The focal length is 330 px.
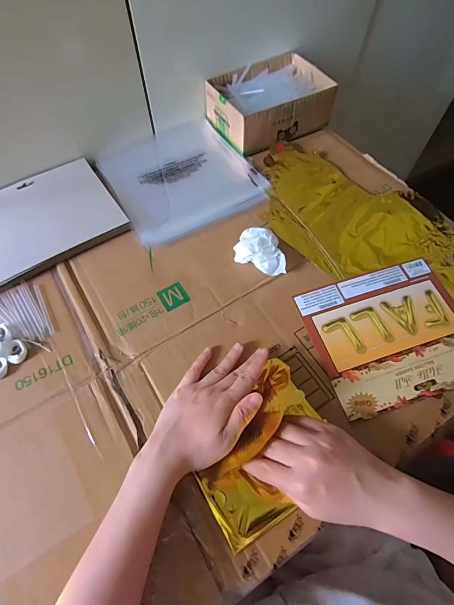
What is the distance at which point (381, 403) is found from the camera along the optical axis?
14.41 inches

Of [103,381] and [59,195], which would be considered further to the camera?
[59,195]

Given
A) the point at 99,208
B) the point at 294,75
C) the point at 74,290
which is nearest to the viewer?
the point at 74,290

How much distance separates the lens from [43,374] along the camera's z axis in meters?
0.38

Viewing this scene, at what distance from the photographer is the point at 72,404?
0.37m

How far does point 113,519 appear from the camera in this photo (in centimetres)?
27.4

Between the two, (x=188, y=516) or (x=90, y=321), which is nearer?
(x=188, y=516)

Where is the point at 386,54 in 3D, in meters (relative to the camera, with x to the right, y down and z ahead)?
(0.541, -0.841, 1.132)

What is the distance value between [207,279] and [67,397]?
0.22 metres

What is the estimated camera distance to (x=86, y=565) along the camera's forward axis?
25.7 centimetres

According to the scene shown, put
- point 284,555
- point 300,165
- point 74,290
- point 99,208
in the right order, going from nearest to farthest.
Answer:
point 284,555 → point 74,290 → point 99,208 → point 300,165

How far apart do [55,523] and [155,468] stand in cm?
11.9

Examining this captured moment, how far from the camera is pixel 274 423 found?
1.045ft

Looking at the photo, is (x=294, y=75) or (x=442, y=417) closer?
(x=442, y=417)

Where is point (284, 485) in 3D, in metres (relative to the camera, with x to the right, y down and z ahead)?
(0.050, 0.160, 0.292)

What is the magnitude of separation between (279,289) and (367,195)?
231 mm

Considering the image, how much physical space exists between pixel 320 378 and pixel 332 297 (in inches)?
4.24

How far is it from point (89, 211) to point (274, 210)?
27.2cm

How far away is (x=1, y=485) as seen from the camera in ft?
1.08

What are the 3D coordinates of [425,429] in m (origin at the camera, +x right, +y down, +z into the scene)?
(0.214, 0.137, 0.361)

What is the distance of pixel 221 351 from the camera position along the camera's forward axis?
1.299 feet

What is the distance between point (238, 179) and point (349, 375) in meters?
0.34

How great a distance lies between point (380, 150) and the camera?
4.265 feet
